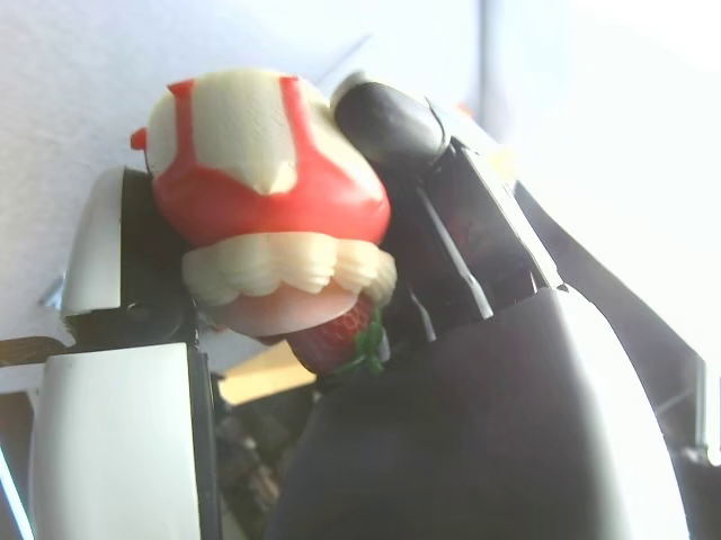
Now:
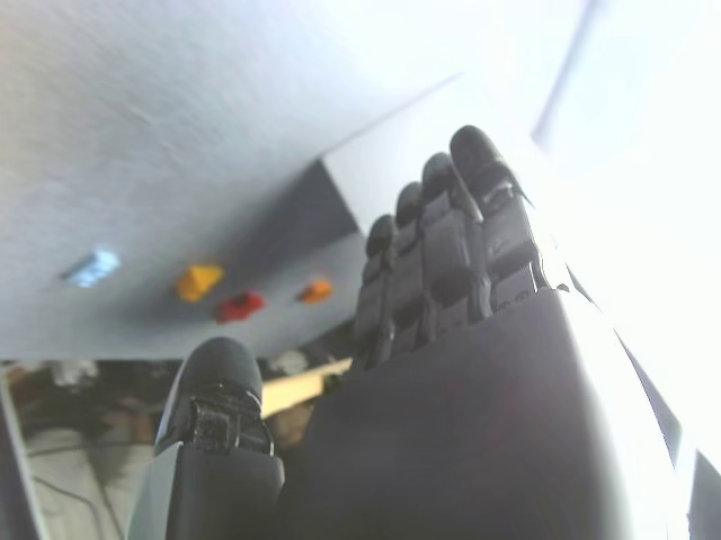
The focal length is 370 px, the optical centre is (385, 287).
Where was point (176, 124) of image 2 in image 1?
[86, 140]
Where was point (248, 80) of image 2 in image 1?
[138, 86]
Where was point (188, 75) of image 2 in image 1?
[79, 93]
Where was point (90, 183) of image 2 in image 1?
[29, 210]
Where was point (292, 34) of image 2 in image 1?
[163, 35]
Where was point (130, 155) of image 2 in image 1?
[55, 177]
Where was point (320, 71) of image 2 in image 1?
[207, 64]
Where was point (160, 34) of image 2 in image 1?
[38, 61]
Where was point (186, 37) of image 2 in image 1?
[63, 59]
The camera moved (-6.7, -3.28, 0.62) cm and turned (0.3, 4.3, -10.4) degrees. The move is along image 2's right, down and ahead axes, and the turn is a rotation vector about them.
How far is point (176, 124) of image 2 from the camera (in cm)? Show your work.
Match in image 1: (86, 140)
Lens distortion: small
With the camera's turn undone = (86, 140) rotated by (-0.3, -4.3, 10.4) degrees = (72, 76)
Disparity in x = 72 - 176 = -104 px
Pixels from centre = 72 - 385 = -313 px
Depth = (focal length * move right - pixels from centre * move ahead) / disparity = (370 * (-6.7) - (-313) * 0.62) / (-104) = (-2479 - (-194.06)) / (-104) = -2284.94 / (-104) = 22.0 cm
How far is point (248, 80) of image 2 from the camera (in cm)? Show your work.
Match in image 1: (138, 86)
Lens distortion: small
With the camera's turn undone = (138, 86) rotated by (-0.3, -4.3, 10.4) degrees = (140, 32)
Disparity in x = 140 - 248 = -108 px
Pixels from centre = 140 - 385 = -245 px
Depth = (focal length * move right - pixels from centre * move ahead) / disparity = (370 * (-6.7) - (-245) * 0.62) / (-108) = (-2479 - (-151.9)) / (-108) = -2327.1 / (-108) = 21.5 cm
